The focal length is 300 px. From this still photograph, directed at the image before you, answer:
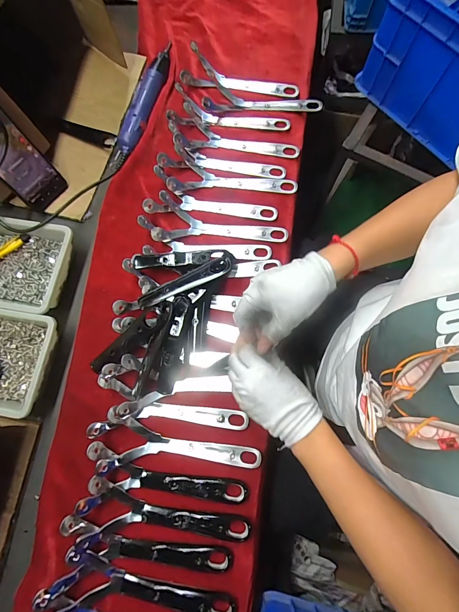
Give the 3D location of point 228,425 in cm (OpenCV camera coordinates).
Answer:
(-0.2, 17.4, 44.0)

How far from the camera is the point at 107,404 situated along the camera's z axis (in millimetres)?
451

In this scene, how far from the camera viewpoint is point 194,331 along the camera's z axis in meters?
0.464

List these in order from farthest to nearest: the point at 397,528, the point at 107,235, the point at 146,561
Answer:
the point at 107,235 > the point at 146,561 > the point at 397,528

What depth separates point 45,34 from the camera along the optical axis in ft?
1.850

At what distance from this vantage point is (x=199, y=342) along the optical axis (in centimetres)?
46.5

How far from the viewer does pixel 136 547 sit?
41.1cm

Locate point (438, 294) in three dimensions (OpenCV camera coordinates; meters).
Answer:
(0.153, -0.009, 0.222)

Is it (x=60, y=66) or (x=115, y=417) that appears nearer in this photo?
(x=115, y=417)

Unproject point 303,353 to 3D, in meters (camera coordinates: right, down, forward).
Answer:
(0.167, 0.108, 0.689)

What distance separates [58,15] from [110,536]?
0.901 metres

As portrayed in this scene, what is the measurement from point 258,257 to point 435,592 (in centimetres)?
42.3

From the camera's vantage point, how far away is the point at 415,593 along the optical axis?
0.258 metres

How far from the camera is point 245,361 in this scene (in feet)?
1.185

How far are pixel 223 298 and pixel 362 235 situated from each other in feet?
0.741

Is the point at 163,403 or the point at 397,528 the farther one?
the point at 163,403

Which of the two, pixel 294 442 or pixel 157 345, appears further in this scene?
pixel 157 345

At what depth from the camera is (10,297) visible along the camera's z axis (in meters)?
0.504

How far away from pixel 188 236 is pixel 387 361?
14.48 inches

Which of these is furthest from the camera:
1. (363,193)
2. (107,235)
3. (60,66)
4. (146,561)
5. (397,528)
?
(363,193)

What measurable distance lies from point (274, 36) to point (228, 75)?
0.124 metres

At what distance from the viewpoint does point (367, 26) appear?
77.9 centimetres

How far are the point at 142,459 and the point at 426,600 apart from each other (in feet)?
1.131
